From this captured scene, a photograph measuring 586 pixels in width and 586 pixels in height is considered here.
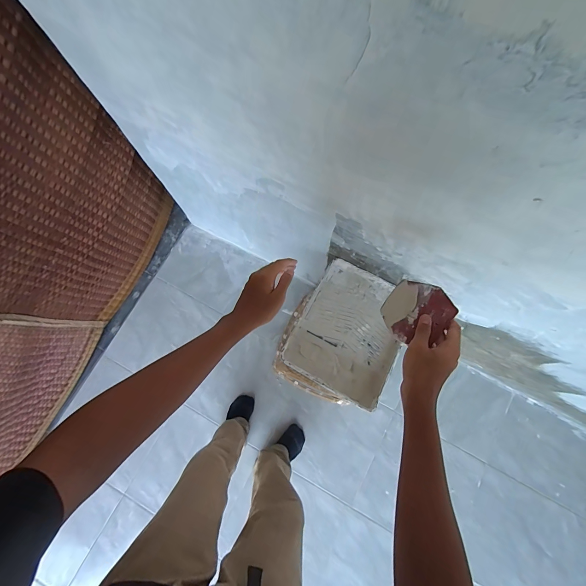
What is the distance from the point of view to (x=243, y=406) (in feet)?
4.097

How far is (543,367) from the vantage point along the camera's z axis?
85.1 cm

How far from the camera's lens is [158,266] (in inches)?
55.92

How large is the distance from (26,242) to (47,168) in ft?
0.732

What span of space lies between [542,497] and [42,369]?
195.0 cm

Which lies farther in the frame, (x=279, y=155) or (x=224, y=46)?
(x=279, y=155)

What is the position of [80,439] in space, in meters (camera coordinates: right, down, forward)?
(-0.218, 0.150, 0.312)

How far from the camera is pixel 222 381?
1.280 meters

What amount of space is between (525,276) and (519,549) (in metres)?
1.209

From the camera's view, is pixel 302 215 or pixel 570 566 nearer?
pixel 302 215

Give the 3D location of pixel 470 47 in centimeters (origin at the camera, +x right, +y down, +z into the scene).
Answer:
(15.8, -21.8, 27.0)

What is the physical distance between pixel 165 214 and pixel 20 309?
2.117ft

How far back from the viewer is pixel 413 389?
1.327ft

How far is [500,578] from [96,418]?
1.514m

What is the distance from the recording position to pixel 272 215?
2.855 feet

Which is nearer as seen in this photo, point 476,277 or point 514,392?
point 476,277

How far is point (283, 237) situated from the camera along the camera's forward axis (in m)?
1.036

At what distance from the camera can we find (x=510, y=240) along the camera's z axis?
0.465 metres

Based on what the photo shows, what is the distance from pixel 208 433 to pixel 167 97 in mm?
1152

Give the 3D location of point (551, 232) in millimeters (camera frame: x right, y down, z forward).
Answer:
(350, -81, 411)

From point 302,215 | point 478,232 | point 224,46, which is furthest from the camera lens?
point 302,215

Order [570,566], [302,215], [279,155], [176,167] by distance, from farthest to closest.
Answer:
[570,566], [176,167], [302,215], [279,155]

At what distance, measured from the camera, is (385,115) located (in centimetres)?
37.9
